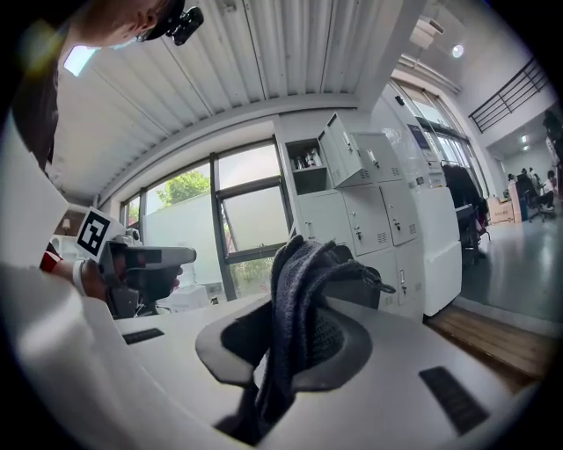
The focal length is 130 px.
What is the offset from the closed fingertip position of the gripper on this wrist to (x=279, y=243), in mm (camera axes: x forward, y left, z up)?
(1453, 62, -147)

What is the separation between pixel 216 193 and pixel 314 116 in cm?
166.2

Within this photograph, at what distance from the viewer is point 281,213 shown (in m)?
1.707

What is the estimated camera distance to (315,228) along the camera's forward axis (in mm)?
817

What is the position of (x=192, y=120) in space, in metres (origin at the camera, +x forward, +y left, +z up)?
(1.351, 1.296, 1.483)

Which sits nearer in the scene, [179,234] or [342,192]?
[342,192]

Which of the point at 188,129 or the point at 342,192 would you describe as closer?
the point at 342,192

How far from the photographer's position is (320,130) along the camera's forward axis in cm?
141.7

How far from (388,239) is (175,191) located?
108.75 inches

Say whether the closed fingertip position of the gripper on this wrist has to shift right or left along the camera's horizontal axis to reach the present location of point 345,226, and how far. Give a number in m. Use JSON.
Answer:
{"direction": "right", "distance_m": 0.388}

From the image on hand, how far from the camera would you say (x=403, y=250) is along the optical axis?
2.501ft

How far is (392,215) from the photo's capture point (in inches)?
31.16

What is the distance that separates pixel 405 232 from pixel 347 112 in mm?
1761

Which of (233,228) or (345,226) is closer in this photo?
(345,226)

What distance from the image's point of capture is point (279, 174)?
1.676m

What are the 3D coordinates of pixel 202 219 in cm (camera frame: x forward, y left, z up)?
(168.9, 114.5, 10.6)

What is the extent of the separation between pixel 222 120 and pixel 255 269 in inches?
77.67

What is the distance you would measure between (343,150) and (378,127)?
58.63 inches

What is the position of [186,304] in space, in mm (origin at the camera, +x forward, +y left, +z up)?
(962, 910, -714)

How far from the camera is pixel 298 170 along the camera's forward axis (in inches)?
36.19

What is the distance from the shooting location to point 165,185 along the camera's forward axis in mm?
1815

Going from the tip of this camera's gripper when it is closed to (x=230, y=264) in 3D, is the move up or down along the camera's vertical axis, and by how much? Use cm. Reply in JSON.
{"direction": "down", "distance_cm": 41.5}

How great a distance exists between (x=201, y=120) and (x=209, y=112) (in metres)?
0.182

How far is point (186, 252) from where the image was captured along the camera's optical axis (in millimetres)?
169

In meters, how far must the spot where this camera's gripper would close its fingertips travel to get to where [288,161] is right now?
0.930
